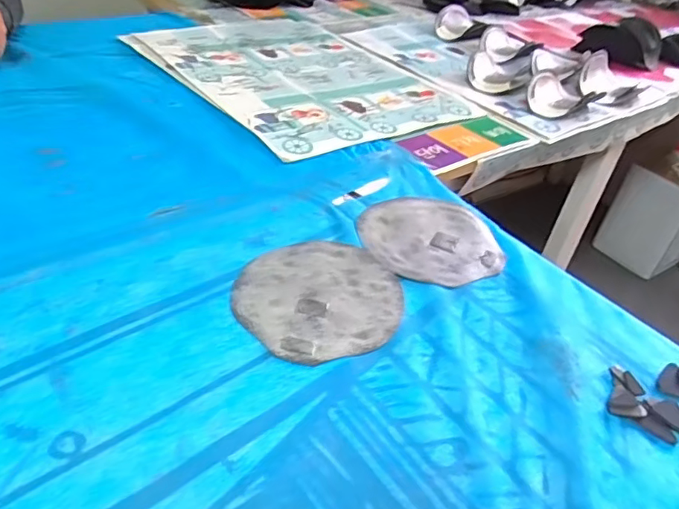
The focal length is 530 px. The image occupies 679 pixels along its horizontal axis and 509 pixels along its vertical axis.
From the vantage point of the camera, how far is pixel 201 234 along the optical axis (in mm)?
555

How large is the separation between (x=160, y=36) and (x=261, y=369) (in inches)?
34.05

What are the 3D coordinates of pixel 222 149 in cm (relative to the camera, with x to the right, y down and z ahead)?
(-15.2, -13.7, 69.2)

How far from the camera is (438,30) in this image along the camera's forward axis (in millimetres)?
1310

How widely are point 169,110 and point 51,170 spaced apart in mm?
204

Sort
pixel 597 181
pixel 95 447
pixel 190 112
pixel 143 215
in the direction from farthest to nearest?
1. pixel 597 181
2. pixel 190 112
3. pixel 143 215
4. pixel 95 447

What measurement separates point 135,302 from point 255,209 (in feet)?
0.59

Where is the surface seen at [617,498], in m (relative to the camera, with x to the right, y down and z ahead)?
(0.188, 0.165, 0.359)

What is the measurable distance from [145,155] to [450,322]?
17.26 inches

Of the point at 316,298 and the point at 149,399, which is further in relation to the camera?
the point at 316,298

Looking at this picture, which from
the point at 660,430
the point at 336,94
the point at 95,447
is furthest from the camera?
the point at 336,94

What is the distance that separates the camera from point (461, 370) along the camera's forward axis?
43.4 cm

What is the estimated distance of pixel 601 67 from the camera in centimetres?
108.8

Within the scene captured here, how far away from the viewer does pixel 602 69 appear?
1.09 meters

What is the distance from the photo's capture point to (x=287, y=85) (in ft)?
2.96

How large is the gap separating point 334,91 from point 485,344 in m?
0.61

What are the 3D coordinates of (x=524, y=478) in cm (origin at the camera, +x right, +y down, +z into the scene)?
(12.6, 15.3, 36.3)

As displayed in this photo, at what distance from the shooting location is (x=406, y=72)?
3.392 ft

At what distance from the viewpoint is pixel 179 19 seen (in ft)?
3.91

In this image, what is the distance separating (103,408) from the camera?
377mm

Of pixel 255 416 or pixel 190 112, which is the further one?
pixel 190 112

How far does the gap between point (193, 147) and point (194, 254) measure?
21.8 centimetres

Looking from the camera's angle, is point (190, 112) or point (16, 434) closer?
point (16, 434)
